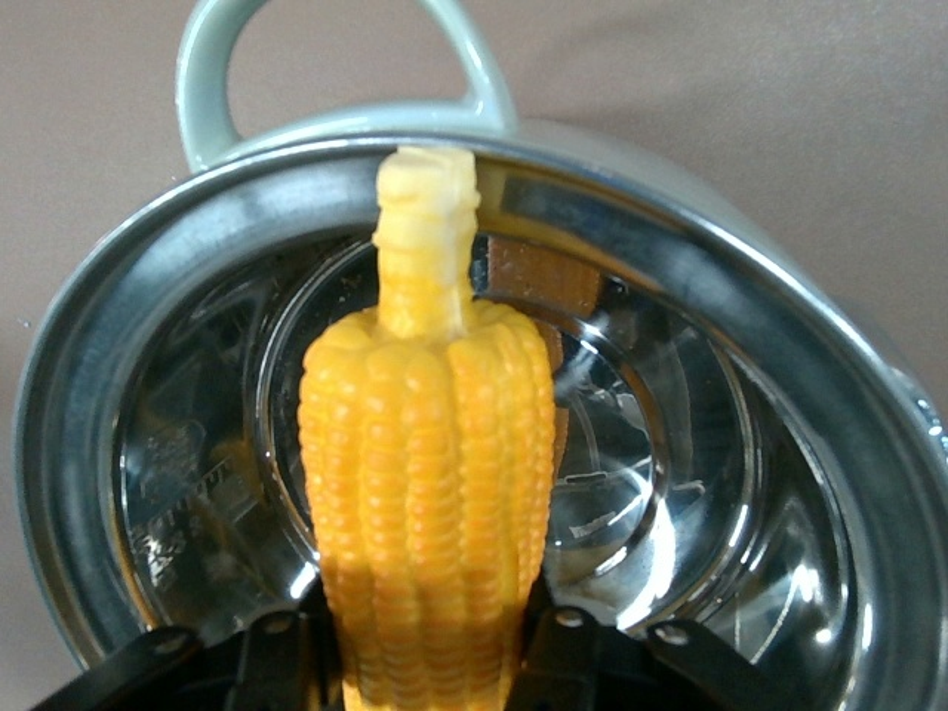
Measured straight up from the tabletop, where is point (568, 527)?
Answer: 5.2 centimeters.
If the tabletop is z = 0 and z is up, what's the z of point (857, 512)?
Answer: 12.1 centimeters.
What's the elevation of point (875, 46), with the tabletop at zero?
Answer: 0.0 centimeters.
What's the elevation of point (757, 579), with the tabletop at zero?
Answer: 8.6 centimeters.
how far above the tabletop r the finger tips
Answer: 10.9 centimeters.
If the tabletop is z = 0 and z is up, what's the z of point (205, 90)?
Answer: 11.7 centimeters.
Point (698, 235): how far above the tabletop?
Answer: 12.9 centimeters.
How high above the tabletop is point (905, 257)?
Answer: 0.0 centimeters.
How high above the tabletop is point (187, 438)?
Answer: 10.4 centimeters.
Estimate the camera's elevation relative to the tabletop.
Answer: 23.6 centimeters.
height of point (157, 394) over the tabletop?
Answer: 11.4 centimeters.
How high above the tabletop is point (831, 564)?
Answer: 10.4 centimeters.
